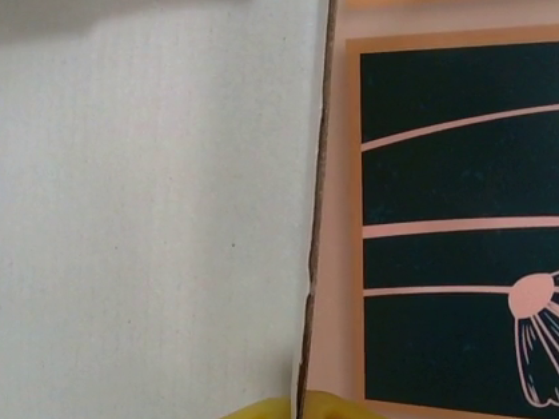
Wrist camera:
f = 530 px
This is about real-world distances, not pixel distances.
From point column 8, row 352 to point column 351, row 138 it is 33.7 centimeters.
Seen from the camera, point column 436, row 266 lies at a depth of 43.4 centimeters.
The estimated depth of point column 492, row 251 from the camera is 41.8 centimeters.
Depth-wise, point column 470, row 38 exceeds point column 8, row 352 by 25.5 centimeters.
